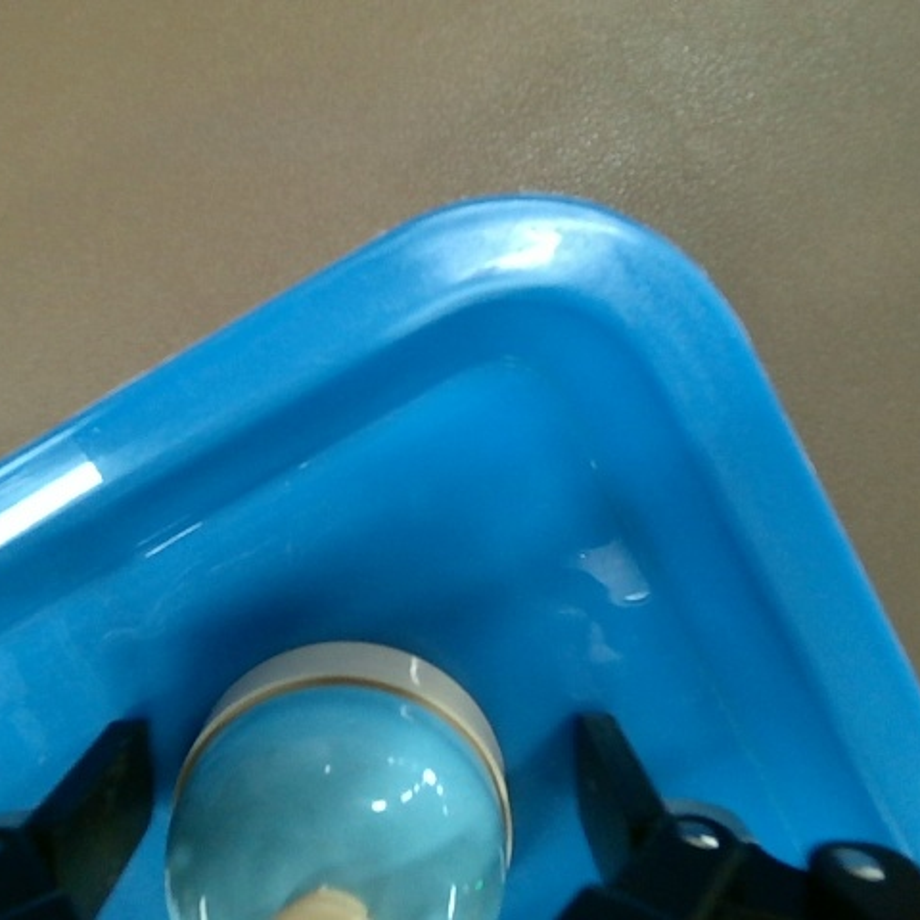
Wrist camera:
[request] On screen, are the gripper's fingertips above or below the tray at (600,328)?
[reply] below
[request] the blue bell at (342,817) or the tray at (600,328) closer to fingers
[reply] the blue bell
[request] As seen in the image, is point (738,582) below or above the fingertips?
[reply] above
